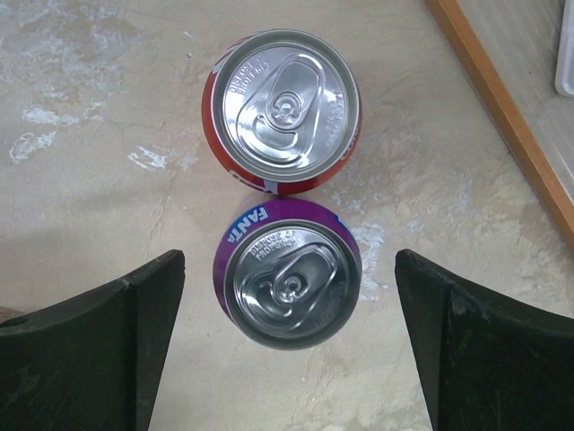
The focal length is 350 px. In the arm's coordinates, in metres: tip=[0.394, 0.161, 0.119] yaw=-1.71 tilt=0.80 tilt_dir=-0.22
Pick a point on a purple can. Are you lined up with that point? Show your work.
Purple can: at (288, 271)
Where the gripper would land if it went straight down: (290, 257)
Error right in the picture ≈ -0.002 m
Error up in the picture ≈ -0.003 m
Picture right, in the arm's axes = (cos(yaw), sin(yaw)) = (cos(-1.71), sin(-1.71)) = (-0.139, -0.990)
Picture up, in the arm's axes = (-sin(yaw), cos(yaw)) = (0.990, -0.139)
Move = error right * picture right + error up * picture up = -0.002 * (-0.139, -0.990) + (-0.003) * (0.990, -0.139) = (-0.003, 0.002) m
Goal = tip + move = (0.394, 0.161) + (-0.003, 0.002) = (0.391, 0.163) m
Distance to move = sqrt((-0.003)^2 + 0.002^2) = 0.004 m
Lined up (within 0.02 m)? 0.004 < 0.02, so yes
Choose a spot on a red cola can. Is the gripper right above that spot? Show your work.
Red cola can: at (282, 101)
Where the gripper would land if it went straight down: (290, 257)
Error right in the picture ≈ -0.003 m
Error up in the picture ≈ 0.060 m
Picture right, in the arm's axes = (cos(yaw), sin(yaw)) = (cos(-1.71), sin(-1.71)) = (-0.139, -0.990)
Picture up, in the arm's axes = (-sin(yaw), cos(yaw)) = (0.990, -0.139)
Move = error right * picture right + error up * picture up = -0.003 * (-0.139, -0.990) + 0.060 * (0.990, -0.139) = (0.060, -0.005) m
Goal = tip + move = (0.394, 0.161) + (0.060, -0.005) = (0.454, 0.156) m
Distance to move = sqrt(0.060^2 + (-0.005)^2) = 0.060 m
Lined up (within 0.02 m)? 0.060 >= 0.02, so no
